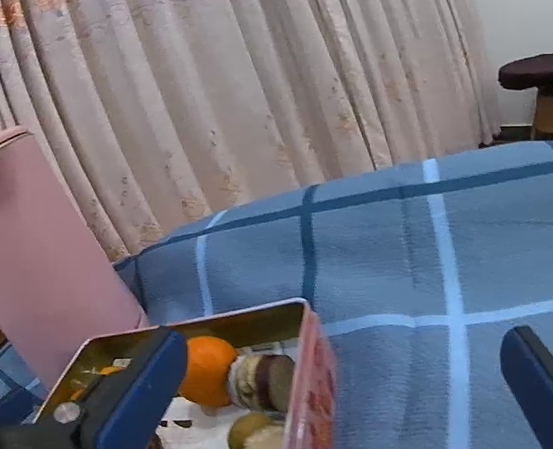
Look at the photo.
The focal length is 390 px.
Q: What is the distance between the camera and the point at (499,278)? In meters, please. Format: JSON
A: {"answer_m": 0.222}
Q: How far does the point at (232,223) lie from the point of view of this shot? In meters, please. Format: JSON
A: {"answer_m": 0.355}
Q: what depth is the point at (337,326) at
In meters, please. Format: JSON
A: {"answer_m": 0.255}
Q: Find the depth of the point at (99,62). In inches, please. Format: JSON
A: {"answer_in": 35.0}
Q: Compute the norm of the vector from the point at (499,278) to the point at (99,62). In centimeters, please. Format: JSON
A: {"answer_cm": 102.7}
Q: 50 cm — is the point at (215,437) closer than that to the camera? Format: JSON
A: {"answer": true}
